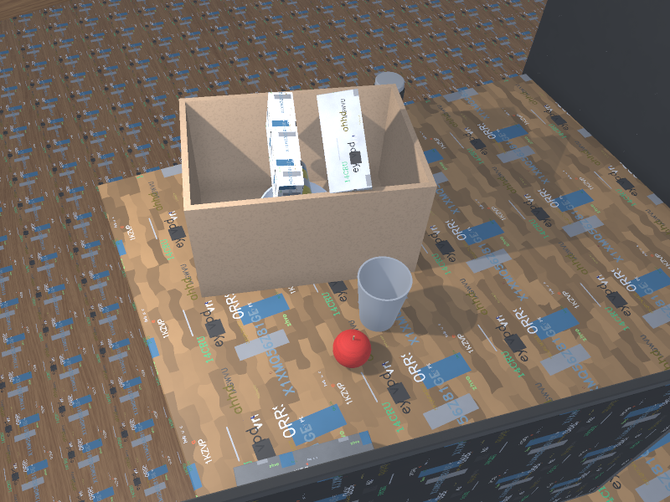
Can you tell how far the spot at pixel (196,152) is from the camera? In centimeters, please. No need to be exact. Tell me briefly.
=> 111 cm or so.
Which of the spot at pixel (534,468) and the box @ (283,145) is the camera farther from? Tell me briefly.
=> The box @ (283,145).
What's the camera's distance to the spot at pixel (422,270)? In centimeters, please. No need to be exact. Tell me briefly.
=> The camera is 110 cm from the spot at pixel (422,270).
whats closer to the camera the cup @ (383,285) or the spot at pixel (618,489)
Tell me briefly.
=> the spot at pixel (618,489)
